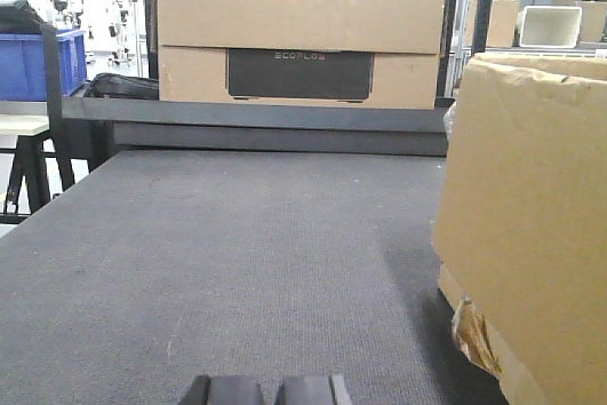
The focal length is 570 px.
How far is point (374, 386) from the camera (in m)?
0.361
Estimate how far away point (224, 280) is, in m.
0.503
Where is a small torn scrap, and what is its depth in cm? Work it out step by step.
Position in the image: (470, 336)
Edge pixels: (460, 302), (481, 367)
Span in the image = √((481 − 460)² + (367 − 302)²) = 68 px
Actual span ≈ 4.6 cm
Distance = focal length × actual span ÷ span in the image = 570 × 4.6 ÷ 68 = 38.6 cm
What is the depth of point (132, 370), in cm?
37.6
